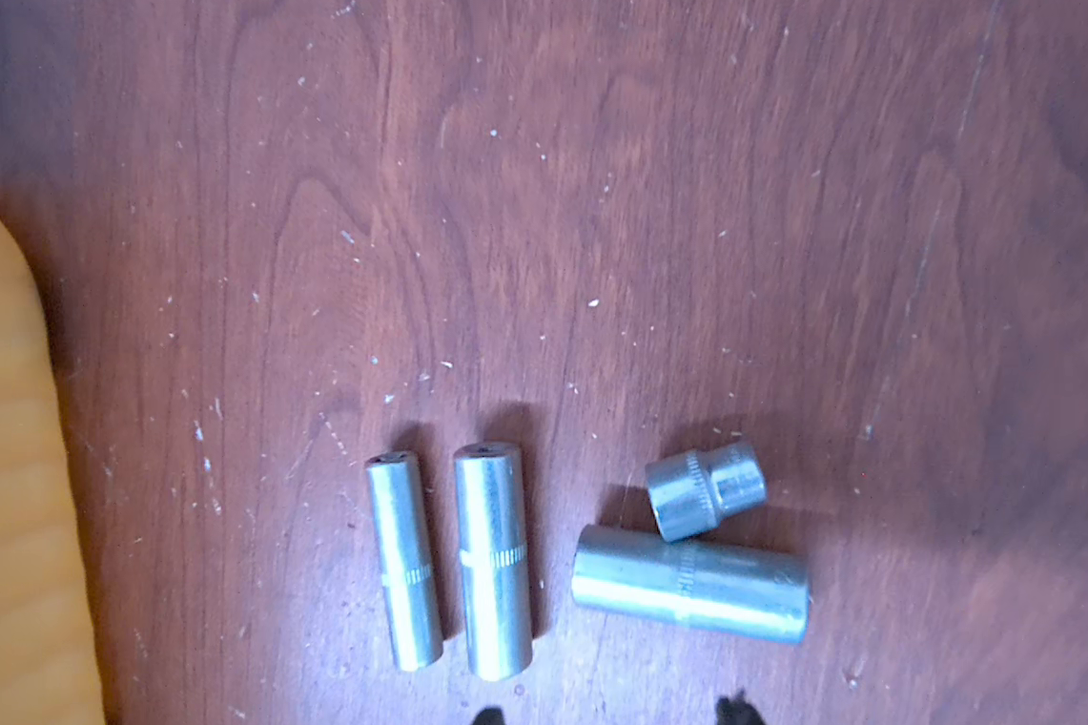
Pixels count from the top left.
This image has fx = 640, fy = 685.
Query: Which way do you tap the short socket at (x=699, y=484), left or right in this view, to open the gap between it and the slim socket at (x=407, y=571)?
Result: right
Query: To bring the slim socket at (x=407, y=571) horizontally closer to the short socket at (x=699, y=484), is moving it rightward in the image the wrong way?
Result: no
